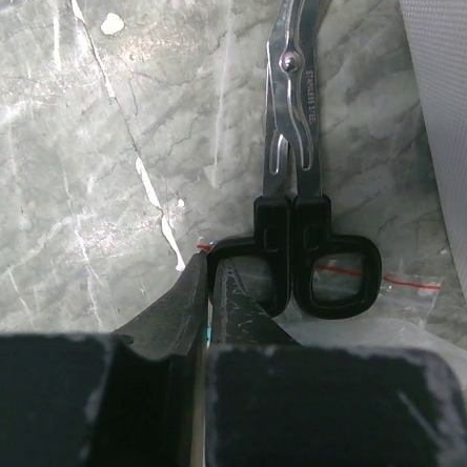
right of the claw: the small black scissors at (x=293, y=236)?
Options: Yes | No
Yes
